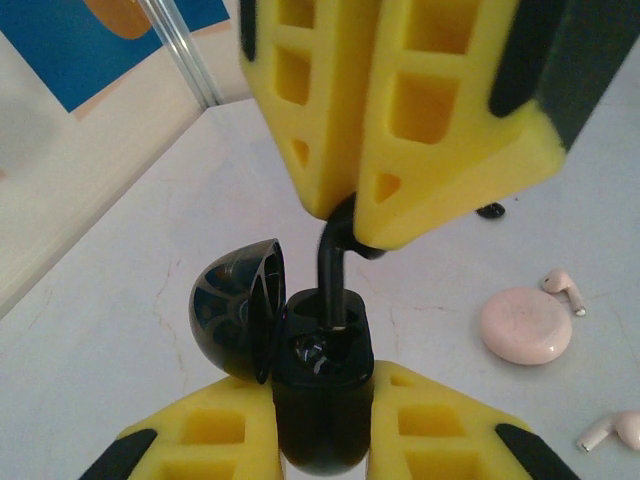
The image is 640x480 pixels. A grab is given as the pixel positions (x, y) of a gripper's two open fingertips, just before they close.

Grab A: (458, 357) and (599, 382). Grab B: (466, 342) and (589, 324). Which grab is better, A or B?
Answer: B

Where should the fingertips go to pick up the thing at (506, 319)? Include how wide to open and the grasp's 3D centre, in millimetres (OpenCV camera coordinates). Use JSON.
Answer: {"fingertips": [[462, 326], [593, 337]], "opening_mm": 71, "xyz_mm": [123, 56, 237]}

